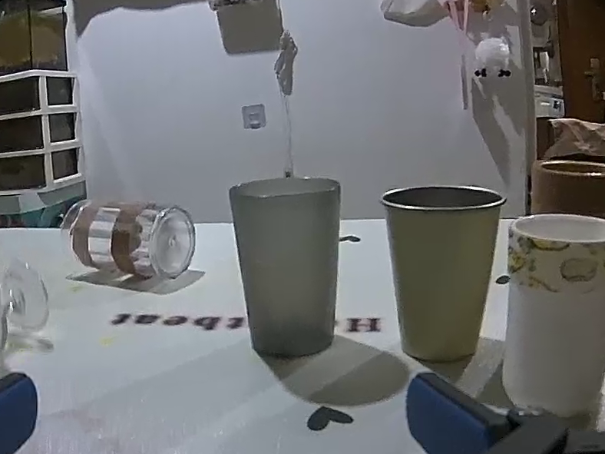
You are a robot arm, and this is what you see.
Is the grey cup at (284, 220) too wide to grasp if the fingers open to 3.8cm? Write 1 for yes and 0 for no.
1
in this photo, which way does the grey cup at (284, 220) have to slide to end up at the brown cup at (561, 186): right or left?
right
